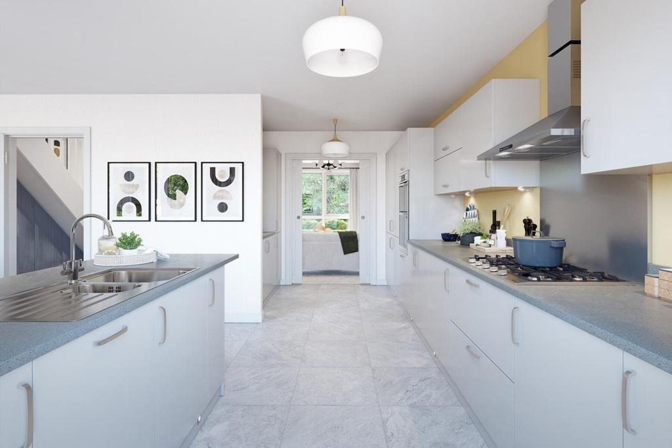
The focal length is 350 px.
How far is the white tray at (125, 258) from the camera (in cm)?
189.6
